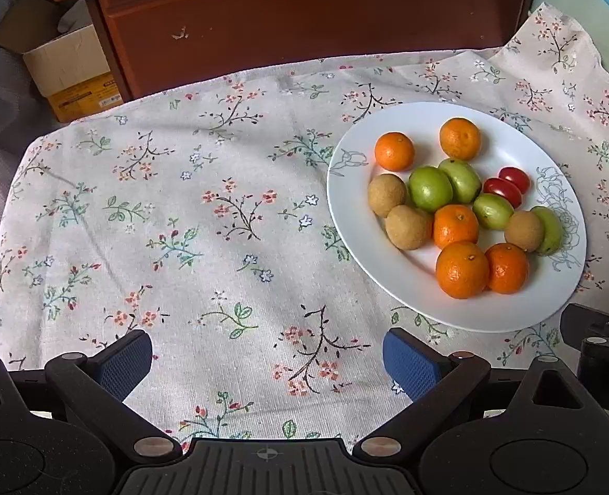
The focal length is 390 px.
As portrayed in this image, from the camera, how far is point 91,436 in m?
0.06

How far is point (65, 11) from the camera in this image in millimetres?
510

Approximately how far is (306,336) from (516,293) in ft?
0.44

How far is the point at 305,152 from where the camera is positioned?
29.5 cm

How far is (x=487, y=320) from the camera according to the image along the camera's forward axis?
208mm

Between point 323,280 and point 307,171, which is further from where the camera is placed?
point 307,171

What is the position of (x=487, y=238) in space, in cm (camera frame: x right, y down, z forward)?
(12.6, -0.6, 24.6)

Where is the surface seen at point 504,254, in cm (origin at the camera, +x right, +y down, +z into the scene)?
(12.1, 0.4, 21.1)

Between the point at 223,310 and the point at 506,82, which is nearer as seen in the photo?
the point at 223,310

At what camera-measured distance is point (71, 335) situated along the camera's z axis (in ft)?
0.71

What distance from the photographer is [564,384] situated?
7.3 centimetres

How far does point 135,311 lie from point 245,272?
0.249 feet

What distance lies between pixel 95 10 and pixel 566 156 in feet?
1.45

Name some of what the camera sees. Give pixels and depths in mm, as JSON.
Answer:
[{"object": "wooden cabinet", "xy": [309, 7], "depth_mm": 297}]

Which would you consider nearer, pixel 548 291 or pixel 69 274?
pixel 548 291

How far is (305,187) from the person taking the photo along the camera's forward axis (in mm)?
275

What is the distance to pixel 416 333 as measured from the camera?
0.726 feet

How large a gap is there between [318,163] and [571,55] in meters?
0.30
